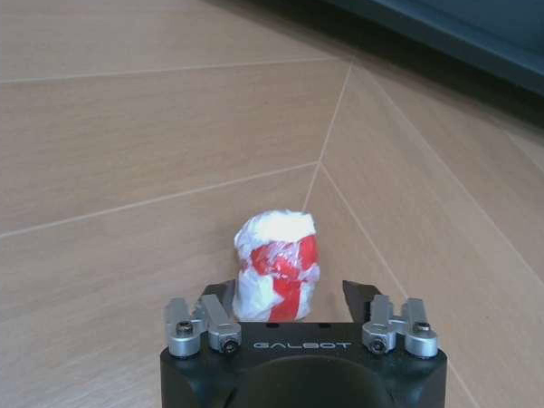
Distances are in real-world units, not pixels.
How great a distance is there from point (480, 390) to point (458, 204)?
165 mm

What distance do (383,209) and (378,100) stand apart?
0.152m

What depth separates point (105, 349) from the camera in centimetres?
19.4

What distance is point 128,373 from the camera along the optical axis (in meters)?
0.190

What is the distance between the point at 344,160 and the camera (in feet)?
1.077

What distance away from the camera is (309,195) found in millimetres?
294

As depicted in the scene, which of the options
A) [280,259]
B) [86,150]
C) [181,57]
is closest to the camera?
[280,259]

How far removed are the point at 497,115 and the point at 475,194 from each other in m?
0.165

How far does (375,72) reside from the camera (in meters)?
0.426

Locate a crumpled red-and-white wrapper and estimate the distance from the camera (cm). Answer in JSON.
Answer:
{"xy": [277, 265], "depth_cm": 19.4}

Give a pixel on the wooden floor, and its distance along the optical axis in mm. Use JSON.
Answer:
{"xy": [124, 126], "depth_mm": 282}

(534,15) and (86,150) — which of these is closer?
(86,150)

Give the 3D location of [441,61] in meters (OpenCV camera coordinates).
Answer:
(0.233, -0.197, 0.487)

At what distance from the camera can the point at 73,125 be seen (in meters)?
0.270

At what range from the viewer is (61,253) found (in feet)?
0.706

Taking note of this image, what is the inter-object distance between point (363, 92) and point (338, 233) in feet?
0.638

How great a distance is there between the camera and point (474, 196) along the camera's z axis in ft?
1.148

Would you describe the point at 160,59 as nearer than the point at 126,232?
No

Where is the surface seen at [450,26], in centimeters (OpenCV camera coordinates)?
(18.5, -18.4, 36.6)
